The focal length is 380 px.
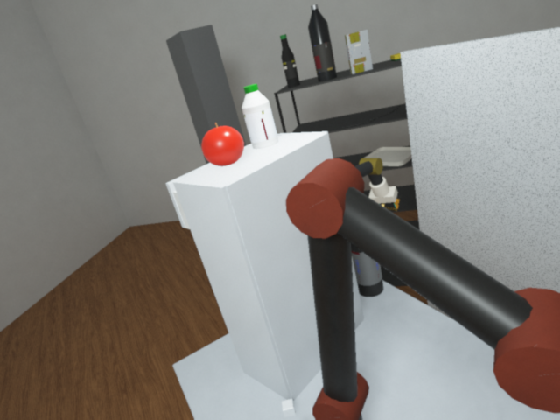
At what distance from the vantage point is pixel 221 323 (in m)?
2.15

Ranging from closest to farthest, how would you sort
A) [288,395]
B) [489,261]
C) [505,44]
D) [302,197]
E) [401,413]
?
[302,197] < [401,413] < [288,395] < [505,44] < [489,261]

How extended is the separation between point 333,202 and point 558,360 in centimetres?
23.7

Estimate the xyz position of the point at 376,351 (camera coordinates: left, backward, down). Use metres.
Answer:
(-0.230, -0.906, 0.336)

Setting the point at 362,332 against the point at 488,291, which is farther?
the point at 362,332

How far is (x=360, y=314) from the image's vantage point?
999mm

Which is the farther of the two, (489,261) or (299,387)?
(489,261)

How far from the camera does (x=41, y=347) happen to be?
7.738 ft

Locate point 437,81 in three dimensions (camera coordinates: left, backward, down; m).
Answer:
(-0.451, -1.088, -0.366)

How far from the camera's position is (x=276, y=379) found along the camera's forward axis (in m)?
0.83

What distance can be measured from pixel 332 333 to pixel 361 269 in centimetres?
54.5

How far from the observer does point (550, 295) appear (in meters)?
0.35

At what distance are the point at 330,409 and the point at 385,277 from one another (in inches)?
64.67

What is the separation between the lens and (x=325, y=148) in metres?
0.82

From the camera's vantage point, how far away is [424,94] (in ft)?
3.76

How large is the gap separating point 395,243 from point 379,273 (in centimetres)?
71.3

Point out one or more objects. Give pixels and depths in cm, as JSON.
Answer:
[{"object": "block", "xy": [288, 408], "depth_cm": 79.5}, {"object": "bottle", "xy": [258, 118], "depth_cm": 80.4}]

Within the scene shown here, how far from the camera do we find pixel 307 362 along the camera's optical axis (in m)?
0.86
